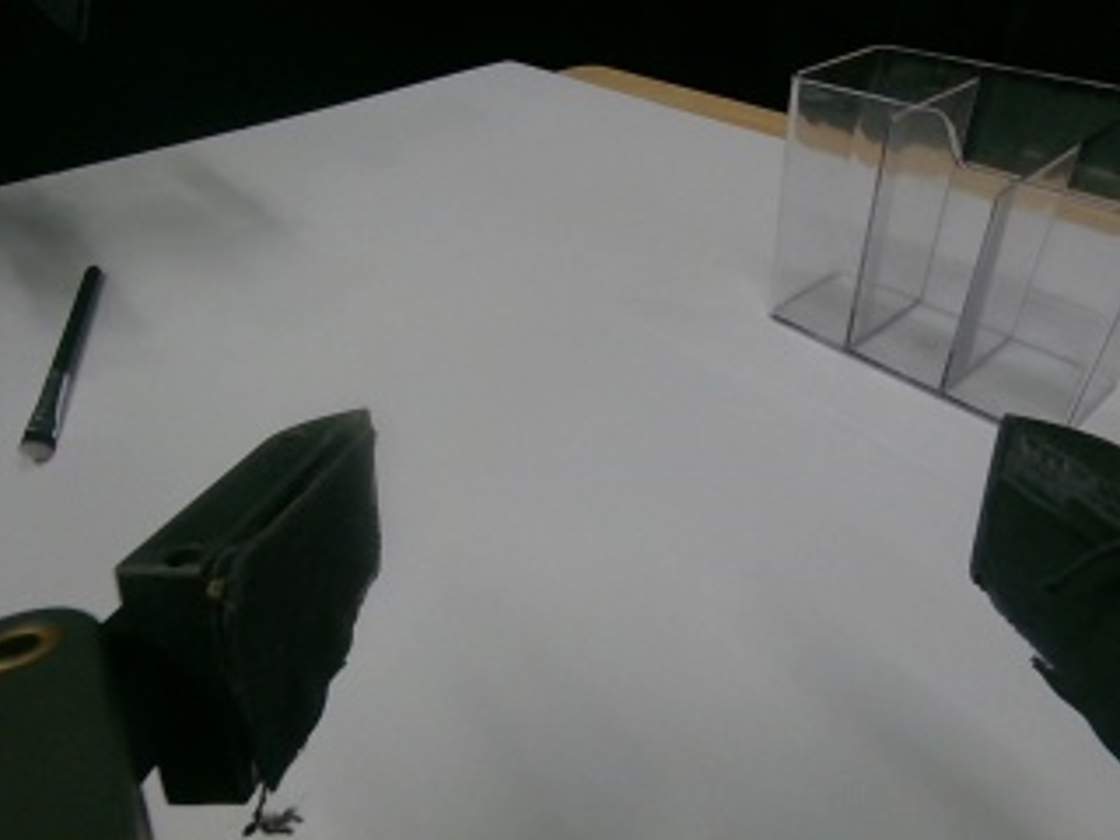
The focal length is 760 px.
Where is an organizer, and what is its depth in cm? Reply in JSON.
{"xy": [995, 187], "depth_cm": 24.0}
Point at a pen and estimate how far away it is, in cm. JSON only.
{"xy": [36, 446], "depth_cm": 27.9}
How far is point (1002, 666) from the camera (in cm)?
19.9
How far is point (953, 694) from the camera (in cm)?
19.3
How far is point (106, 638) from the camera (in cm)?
6.2
